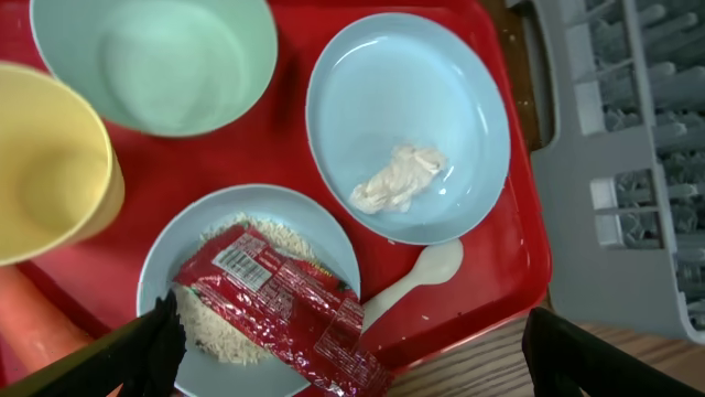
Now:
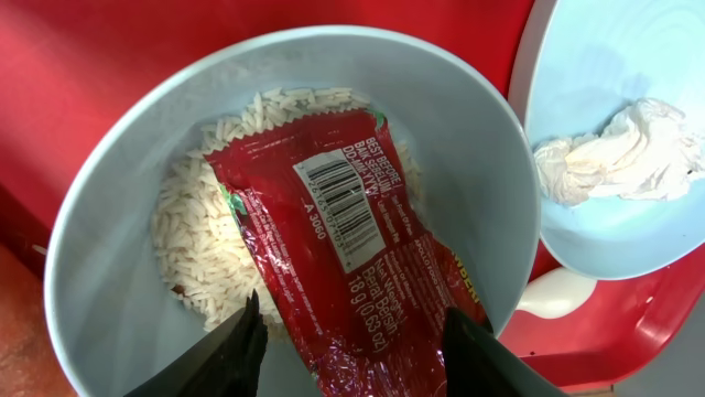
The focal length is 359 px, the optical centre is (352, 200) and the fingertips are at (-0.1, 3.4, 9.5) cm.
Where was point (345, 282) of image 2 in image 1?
[257, 296]
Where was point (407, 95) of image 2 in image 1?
[264, 204]
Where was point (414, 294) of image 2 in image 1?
[296, 287]
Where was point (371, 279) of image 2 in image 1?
[268, 289]
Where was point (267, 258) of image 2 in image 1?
[218, 306]
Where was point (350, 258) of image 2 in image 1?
[254, 284]
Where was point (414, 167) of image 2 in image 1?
[293, 232]
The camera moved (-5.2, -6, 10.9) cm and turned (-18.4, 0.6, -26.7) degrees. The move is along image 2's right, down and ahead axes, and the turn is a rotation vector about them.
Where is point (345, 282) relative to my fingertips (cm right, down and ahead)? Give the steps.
In image 1: (257, 296)
Lens distortion: small
Without the rotation = (257, 296) rotated by (18.4, -0.6, 26.7) degrees = (248, 130)
Parallax in y = 130 - 282 = -152 px
Pixels from centre = 130 - 200 = -70 px
Depth = (focal length · move down - pixels from centre · move ahead) / parallax = (359 · (-6) - (-70) · 10.9) / (-152) = (-2154 - (-763)) / (-152) = -1391 / (-152) = 9.2 cm
Right of the camera = (x - centre x) · depth / focal length = (345 - 352) · 9.2 / 359 = -0.2 cm
Down from the camera = (y - centre y) · depth / focal length = (282 - 200) · 9.2 / 359 = 2.1 cm
From the fingertips = (right, down, depth) - fingertips = (-0.2, 2.1, 9.2) - (-0.1, 3.4, 9.5) = (-0.1, -1.3, -0.3) cm
Is that point where the fingertips would close? maybe
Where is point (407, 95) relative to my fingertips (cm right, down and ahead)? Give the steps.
In image 1: (264, 204)
Lens distortion: small
Without the rotation = (264, 204) rotated by (18.4, -0.6, 26.7) degrees = (290, 44)
Parallax in x = 290 - 407 = -117 px
Pixels from centre = 290 - 352 = -62 px
Depth = (focal length · move right - pixels from centre · move ahead) / parallax = (359 · (-5.2) - (-62) · 10.9) / (-117) = (-1866.8 - (-675.8)) / (-117) = -1191 / (-117) = 10.2 cm
Right of the camera = (x - centre x) · depth / focal length = (407 - 352) · 10.2 / 359 = 1.6 cm
Down from the camera = (y - centre y) · depth / focal length = (95 - 200) · 10.2 / 359 = -3.0 cm
From the fingertips = (right, down, depth) - fingertips = (1.6, -3.0, 10.2) - (-0.1, 3.4, 9.5) = (1.7, -6.4, 0.7) cm
Is that point where the fingertips would close? no
